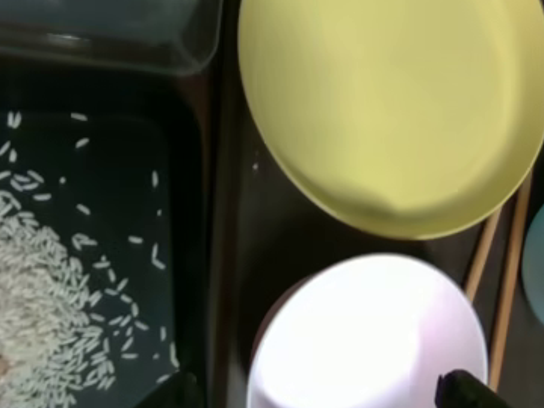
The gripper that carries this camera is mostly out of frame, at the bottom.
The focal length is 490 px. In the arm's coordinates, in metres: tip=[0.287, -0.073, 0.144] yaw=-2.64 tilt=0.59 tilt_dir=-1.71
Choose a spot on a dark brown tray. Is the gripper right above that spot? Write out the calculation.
Dark brown tray: at (280, 239)
Spot straight below the gripper: (198, 294)
Offset right in the image ≈ 0.041 m
Offset up in the image ≈ 0.025 m
Image right, in the arm's axes = (cos(yaw), sin(yaw)) = (cos(-2.64), sin(-2.64)) = (-0.877, -0.481)
Image up, in the arm's axes = (-sin(yaw), cos(yaw)) = (0.481, -0.877)
Move = offset right × image right + offset up × image up = 0.041 × (-0.877, -0.481) + 0.025 × (0.481, -0.877) = (-0.024, -0.042) m
Target = tip + move = (0.287, -0.073) + (-0.024, -0.042) = (0.263, -0.115) m
Length of the move = √((-0.024)² + (-0.042)²) = 0.048 m
Lined up (within 0.02 m)? 0.048 ≥ 0.02, so no
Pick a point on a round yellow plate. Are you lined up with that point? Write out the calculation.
Round yellow plate: at (398, 68)
Spot straight below the gripper: (198, 294)
Offset right in the image ≈ 0.107 m
Offset up in the image ≈ 0.119 m
Image right, in the arm's axes = (cos(yaw), sin(yaw)) = (cos(-2.64), sin(-2.64)) = (-0.877, -0.481)
Image up, in the arm's axes = (-sin(yaw), cos(yaw)) = (0.481, -0.877)
Move = offset right × image right + offset up × image up = 0.107 × (-0.877, -0.481) + 0.119 × (0.481, -0.877) = (-0.037, -0.156) m
Target = tip + move = (0.287, -0.073) + (-0.037, -0.156) = (0.250, -0.229) m
Length of the move = √((-0.037)² + (-0.156)²) = 0.160 m
Lined up (within 0.02 m)? 0.160 ≥ 0.02, so no
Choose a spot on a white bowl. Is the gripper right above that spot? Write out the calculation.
White bowl: at (375, 330)
Spot straight below the gripper: (198, 294)
Offset right in the image ≈ 0.094 m
Offset up in the image ≈ -0.023 m
Image right, in the arm's axes = (cos(yaw), sin(yaw)) = (cos(-2.64), sin(-2.64)) = (-0.877, -0.481)
Image up, in the arm's axes = (-sin(yaw), cos(yaw)) = (0.481, -0.877)
Move = offset right × image right + offset up × image up = 0.094 × (-0.877, -0.481) + (-0.023) × (0.481, -0.877) = (-0.094, -0.025) m
Target = tip + move = (0.287, -0.073) + (-0.094, -0.025) = (0.193, -0.098) m
Length of the move = √((-0.094)² + (-0.025)²) = 0.097 m
Lined up (within 0.02 m)? 0.097 ≥ 0.02, so no
